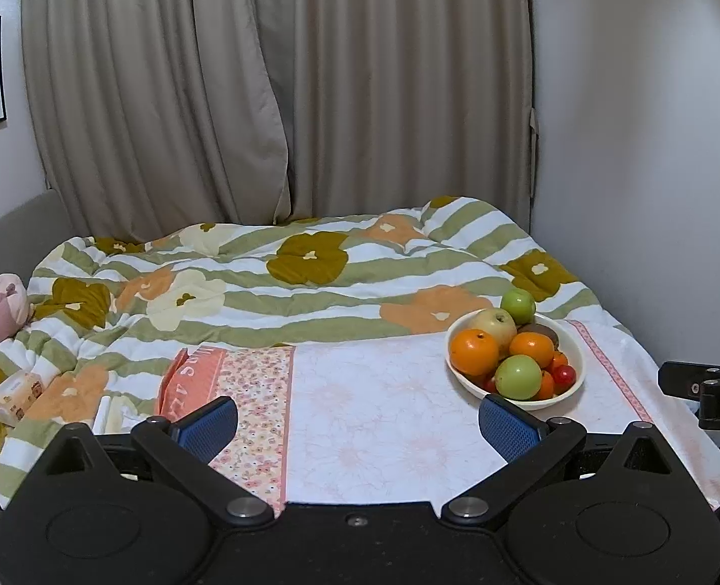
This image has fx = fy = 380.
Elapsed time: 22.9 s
Who's closer to the camera, the striped floral duvet @ (263, 286) or the cloth @ (374, 407)?
Answer:
The cloth
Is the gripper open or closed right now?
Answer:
The gripper is open, with its two fingers spread wide apart.
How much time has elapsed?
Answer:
22.9 s
How far is the striped floral duvet @ (263, 286) from the cloth @ (374, 407)? Use inches.
Answer:
Approximately 27.6 inches
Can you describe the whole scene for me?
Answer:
A black gripper with blue finger pads is in front of a bed covered with a green and white striped bedspread with large flowers. A pale cloth with reddish trim lies across the near part of the bed, and a bowl of assorted fruit sits on its right side. Greyish-brown curtains hang behind the bed, beside a plain light wall.
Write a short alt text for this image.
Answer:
A robot gripper faces a bed with a bowl of fruit resting on it, in front of drawn curtains.
Check: pixel (237, 299) nearer than 20 inches to camera?
Answer:
Nope
Which is the closer of the two, pixel (50, 365) or pixel (600, 288)?
Answer:
Pixel (50, 365)
